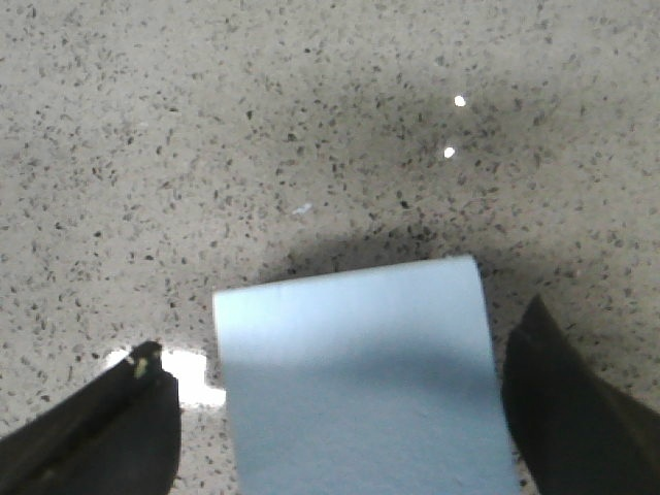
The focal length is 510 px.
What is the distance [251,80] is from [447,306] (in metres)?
0.108

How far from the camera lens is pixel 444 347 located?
4.27 inches

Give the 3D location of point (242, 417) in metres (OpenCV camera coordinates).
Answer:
(-0.018, 0.039, 0.109)

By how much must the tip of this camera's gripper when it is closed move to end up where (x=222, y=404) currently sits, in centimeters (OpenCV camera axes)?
(-3.7, 2.4, 5.2)

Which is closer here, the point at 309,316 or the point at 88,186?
the point at 309,316

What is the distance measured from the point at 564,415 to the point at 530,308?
79mm

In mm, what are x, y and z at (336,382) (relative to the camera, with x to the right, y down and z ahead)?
(2, 31, 108)

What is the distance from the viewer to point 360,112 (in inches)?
6.83

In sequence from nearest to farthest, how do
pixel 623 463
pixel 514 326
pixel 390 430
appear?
pixel 623 463
pixel 390 430
pixel 514 326

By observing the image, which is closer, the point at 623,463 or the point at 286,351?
the point at 623,463

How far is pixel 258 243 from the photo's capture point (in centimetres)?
17.1

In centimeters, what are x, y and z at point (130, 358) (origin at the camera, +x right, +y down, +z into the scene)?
(-4.0, 2.5, 10.3)

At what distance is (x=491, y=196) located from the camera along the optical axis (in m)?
0.170

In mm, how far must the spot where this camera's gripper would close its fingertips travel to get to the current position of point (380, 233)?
64

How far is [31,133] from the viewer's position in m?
0.176

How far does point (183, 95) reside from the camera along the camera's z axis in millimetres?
176

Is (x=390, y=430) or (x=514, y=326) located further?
(x=514, y=326)

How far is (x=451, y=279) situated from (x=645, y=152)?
0.346 feet

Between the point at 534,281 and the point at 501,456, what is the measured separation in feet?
0.248

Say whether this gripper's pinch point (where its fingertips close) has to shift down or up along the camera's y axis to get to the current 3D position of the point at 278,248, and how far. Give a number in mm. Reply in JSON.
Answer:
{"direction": "up", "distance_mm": 28}

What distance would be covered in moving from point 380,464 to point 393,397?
14 millimetres

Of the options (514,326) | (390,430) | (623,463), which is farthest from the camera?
(514,326)

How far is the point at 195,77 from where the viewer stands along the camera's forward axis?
0.176 meters

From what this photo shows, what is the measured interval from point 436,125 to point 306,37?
0.054 meters

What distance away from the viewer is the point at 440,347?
10.8cm

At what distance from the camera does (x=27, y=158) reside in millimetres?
176

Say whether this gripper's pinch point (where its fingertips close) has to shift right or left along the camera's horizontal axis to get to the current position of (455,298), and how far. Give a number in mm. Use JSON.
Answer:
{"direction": "right", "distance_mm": 25}
